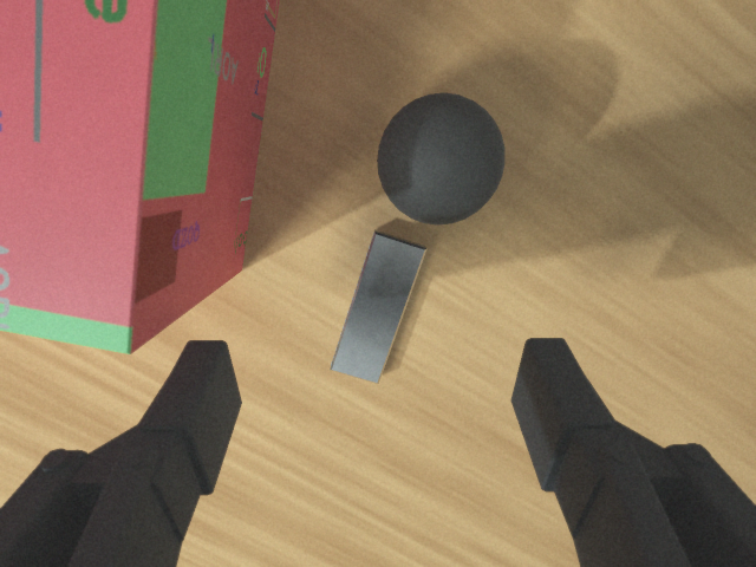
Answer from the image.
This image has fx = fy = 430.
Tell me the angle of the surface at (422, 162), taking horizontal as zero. 23°
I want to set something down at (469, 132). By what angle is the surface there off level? 26°
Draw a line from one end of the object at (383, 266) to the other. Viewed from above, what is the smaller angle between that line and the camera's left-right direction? 72°
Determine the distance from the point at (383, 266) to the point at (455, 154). 2.1 inches
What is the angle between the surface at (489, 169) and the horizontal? 39°
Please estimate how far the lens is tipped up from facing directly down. 14°
